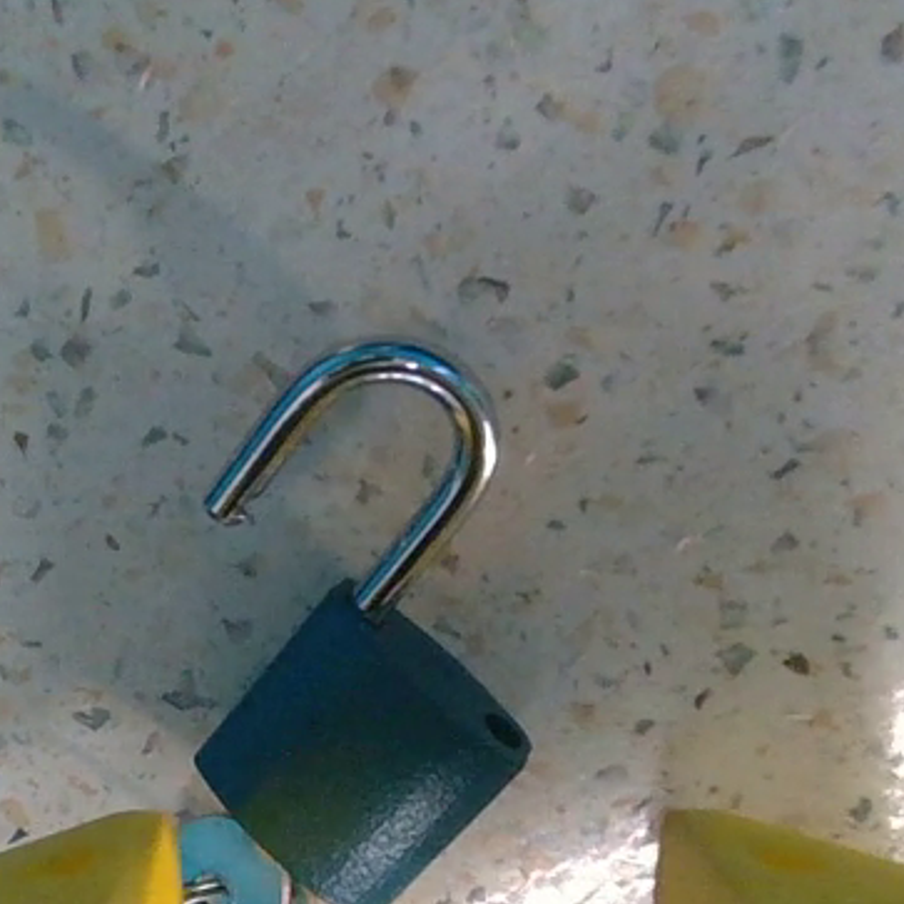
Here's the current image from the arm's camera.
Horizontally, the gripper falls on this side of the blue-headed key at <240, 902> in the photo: right
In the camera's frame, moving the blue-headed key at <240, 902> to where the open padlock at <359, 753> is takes 0.6 inches to the right, 0.9 inches up and 0.8 inches back.
